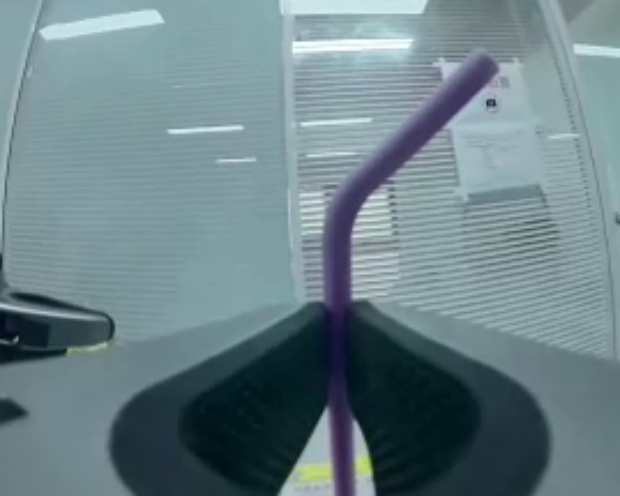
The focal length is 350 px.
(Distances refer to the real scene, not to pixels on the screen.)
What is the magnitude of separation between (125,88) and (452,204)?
1.191m

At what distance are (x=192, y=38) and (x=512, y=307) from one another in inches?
56.71

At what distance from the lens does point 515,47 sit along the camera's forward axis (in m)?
1.030

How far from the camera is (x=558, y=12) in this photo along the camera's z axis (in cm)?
99.2

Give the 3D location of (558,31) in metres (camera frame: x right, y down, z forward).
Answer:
(1.018, -0.800, 1.005)

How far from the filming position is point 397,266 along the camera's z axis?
1.070 meters

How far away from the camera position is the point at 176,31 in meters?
1.047

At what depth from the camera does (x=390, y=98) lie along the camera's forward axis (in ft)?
3.421

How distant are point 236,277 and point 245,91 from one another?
598 mm

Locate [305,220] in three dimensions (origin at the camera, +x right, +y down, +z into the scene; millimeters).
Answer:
(-14, -82, 1066)

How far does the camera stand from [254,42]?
1040mm

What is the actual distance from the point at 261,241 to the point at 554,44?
4.418 ft

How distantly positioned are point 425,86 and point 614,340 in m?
1.192

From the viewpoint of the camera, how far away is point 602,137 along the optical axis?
1.072m

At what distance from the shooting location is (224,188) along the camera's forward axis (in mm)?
1070

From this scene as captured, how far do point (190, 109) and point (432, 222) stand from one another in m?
0.871

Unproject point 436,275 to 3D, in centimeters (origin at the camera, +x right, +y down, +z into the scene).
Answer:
(38.9, 9.8, 107.2)

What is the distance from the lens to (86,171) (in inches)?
42.65
